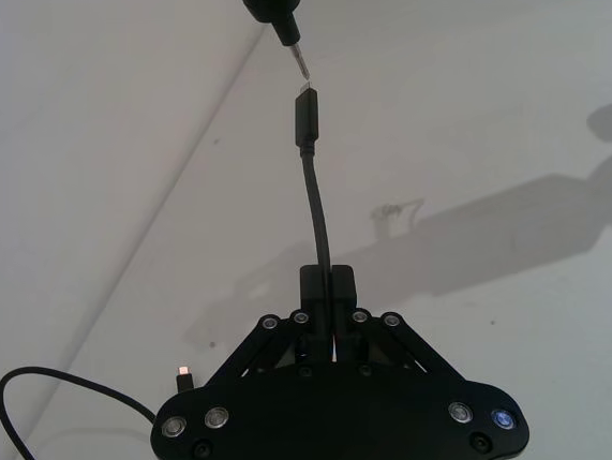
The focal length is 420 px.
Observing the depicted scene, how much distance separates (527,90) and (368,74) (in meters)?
0.183

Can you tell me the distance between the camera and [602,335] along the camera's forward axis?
235mm

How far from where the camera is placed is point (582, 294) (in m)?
0.253

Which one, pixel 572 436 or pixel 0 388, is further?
pixel 0 388

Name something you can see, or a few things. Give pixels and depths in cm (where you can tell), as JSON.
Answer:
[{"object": "data cable", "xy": [314, 194]}, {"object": "small plug", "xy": [185, 372], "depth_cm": 31.4}]

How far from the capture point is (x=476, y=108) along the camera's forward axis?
15.60 inches

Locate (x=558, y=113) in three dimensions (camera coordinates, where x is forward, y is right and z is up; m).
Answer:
(0.358, 0.219, 0.101)

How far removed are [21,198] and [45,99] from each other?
97mm

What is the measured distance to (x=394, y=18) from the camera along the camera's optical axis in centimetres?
57.9

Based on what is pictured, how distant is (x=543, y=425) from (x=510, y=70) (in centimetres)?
34.1

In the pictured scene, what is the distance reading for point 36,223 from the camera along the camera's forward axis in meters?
0.397

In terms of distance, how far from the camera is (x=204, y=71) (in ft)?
1.913

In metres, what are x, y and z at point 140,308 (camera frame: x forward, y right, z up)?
(0.385, -0.150, -0.071)

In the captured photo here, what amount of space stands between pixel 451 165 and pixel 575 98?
12.7 cm

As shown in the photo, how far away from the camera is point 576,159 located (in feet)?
1.051

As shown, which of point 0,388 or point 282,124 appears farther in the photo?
point 282,124

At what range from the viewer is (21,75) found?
377mm

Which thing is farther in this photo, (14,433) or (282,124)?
(282,124)
